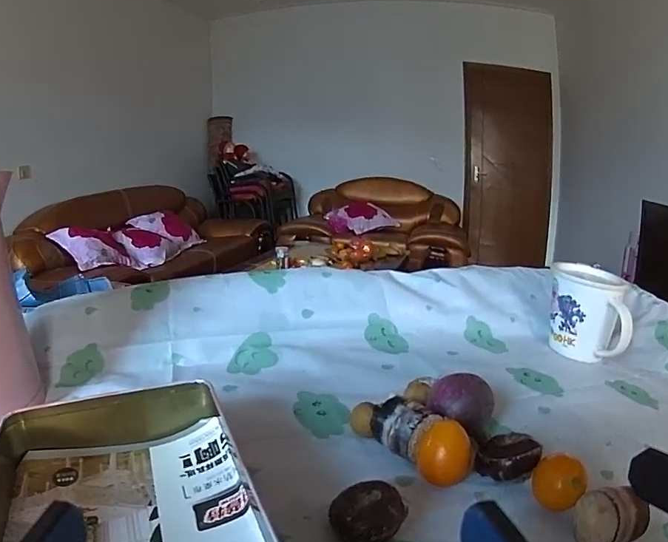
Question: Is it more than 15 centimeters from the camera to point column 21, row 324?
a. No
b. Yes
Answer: b

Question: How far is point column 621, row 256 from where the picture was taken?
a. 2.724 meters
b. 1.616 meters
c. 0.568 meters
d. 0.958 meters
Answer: a

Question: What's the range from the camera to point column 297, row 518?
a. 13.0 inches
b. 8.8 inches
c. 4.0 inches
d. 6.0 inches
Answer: b

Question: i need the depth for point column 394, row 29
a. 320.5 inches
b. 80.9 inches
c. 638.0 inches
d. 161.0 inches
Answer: d

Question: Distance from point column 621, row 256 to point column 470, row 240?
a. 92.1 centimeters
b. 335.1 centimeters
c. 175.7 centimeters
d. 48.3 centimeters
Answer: c

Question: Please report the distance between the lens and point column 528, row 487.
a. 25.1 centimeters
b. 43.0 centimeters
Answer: a

